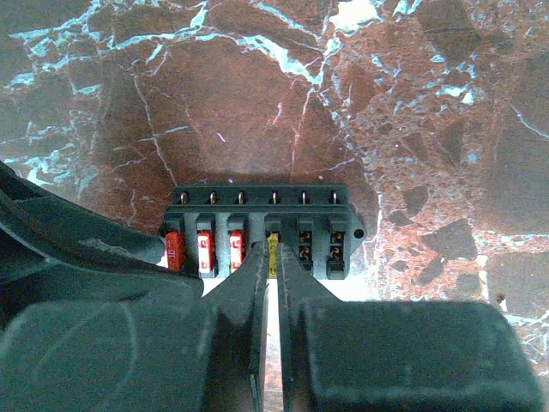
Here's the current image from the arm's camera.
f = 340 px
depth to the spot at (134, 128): 7.0 inches.
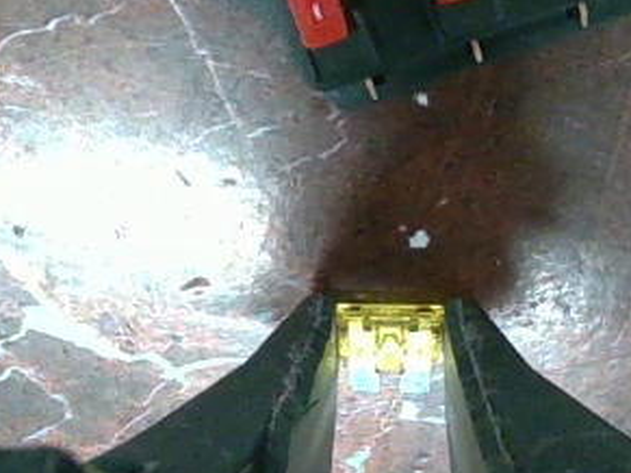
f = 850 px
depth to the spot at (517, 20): 3.8 inches.
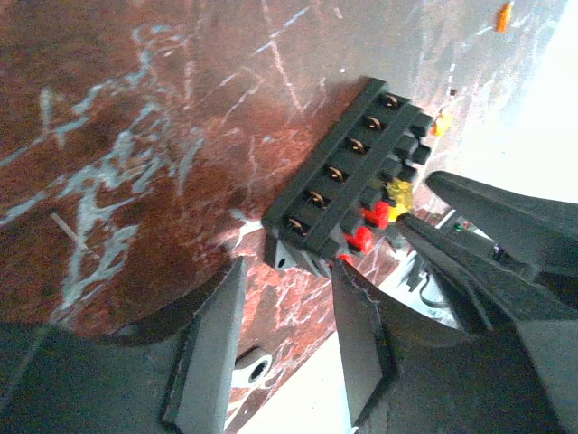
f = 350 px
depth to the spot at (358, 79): 6.5 inches.
